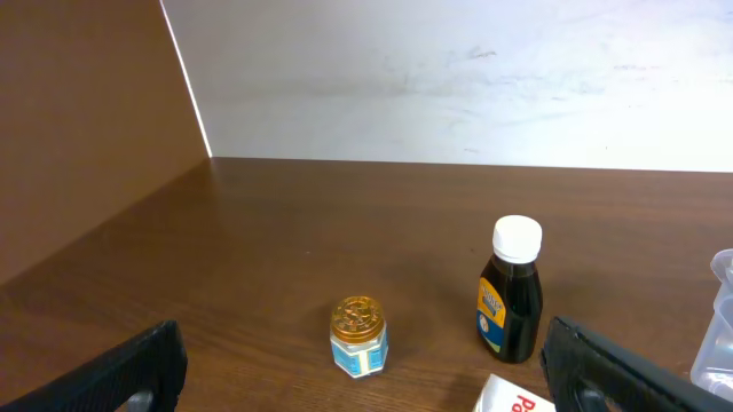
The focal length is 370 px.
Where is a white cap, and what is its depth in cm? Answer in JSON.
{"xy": [518, 239], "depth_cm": 24.3}
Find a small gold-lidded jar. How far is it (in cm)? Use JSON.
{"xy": [357, 335], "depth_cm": 26.0}
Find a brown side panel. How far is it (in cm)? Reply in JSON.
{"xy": [80, 127], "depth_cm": 52.4}
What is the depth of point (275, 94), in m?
0.660
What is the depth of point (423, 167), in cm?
62.0
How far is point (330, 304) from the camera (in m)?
0.357
